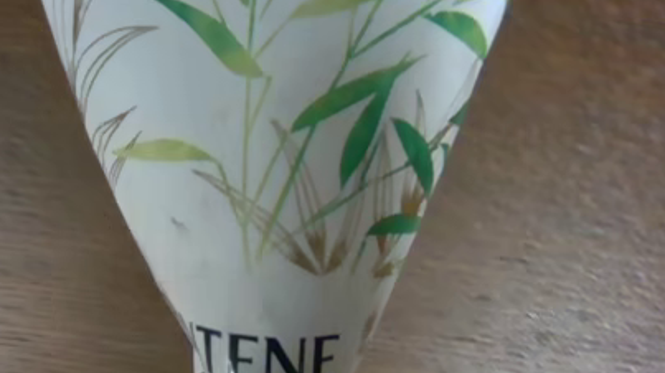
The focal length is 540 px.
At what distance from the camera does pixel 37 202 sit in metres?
0.11

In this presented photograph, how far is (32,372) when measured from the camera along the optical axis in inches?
4.82

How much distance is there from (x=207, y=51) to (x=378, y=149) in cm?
2.6

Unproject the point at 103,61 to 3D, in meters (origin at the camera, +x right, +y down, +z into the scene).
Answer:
(-0.032, -0.018, 0.072)

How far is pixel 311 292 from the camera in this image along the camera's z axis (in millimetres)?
69

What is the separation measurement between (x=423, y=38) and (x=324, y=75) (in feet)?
0.05

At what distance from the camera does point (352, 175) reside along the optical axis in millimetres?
71

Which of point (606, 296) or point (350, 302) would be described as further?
point (606, 296)

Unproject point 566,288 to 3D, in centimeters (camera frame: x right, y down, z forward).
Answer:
(4.7, 2.1, 11.6)

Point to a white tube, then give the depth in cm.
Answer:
(279,144), 6.8 cm

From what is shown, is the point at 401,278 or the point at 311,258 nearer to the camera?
the point at 311,258

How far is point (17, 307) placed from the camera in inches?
4.61

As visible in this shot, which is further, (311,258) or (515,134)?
(515,134)

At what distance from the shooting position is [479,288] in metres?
0.12

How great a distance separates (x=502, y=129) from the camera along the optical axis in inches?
4.19

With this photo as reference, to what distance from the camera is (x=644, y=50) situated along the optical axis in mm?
103

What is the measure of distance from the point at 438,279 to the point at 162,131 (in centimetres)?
6.9

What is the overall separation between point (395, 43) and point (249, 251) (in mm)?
33
